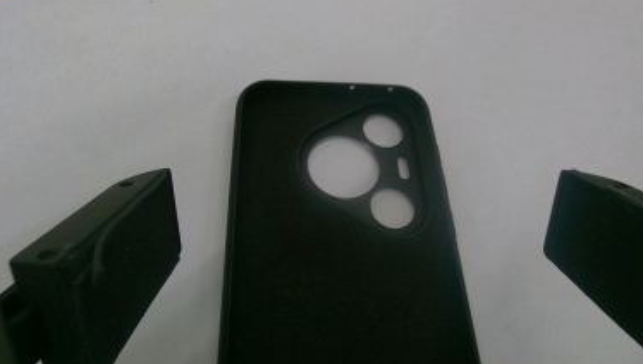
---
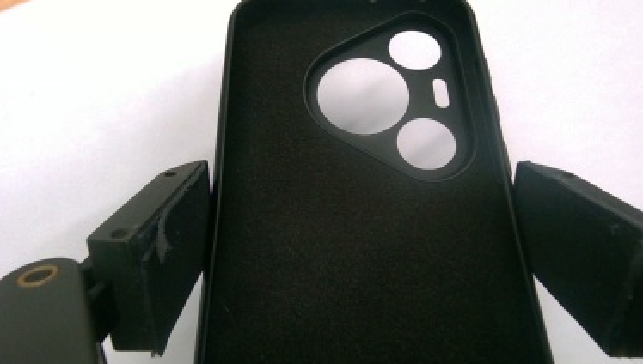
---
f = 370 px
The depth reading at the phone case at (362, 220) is 9.2 centimeters.
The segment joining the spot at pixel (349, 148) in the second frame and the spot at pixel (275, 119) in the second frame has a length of 2.2 centimeters.
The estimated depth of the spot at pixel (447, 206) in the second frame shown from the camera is 9.2 centimeters.
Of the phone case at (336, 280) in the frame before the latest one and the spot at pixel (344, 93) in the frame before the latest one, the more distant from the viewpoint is the spot at pixel (344, 93) in the frame before the latest one.
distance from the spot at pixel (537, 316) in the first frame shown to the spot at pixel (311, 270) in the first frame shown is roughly 8.4 centimeters
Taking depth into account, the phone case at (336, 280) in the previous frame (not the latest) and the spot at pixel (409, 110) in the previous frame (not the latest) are 8.4 centimeters apart.
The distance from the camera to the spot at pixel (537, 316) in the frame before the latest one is 13.6 centimeters.
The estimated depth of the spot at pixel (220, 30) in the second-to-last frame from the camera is 18.1 centimeters.
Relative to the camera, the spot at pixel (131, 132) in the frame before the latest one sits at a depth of 14.9 centimeters.
